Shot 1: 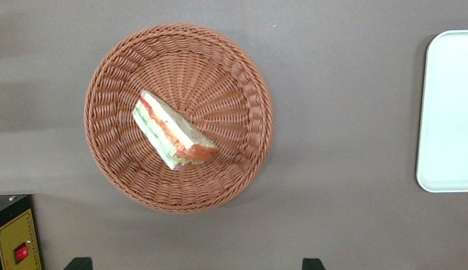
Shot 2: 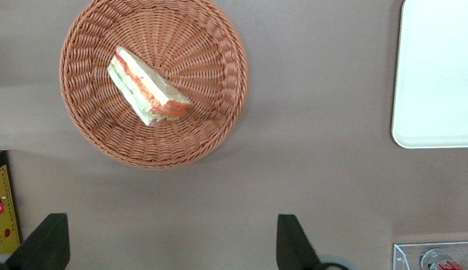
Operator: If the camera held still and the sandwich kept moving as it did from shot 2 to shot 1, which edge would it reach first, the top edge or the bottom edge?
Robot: the bottom edge
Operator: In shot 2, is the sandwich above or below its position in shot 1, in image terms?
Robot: above
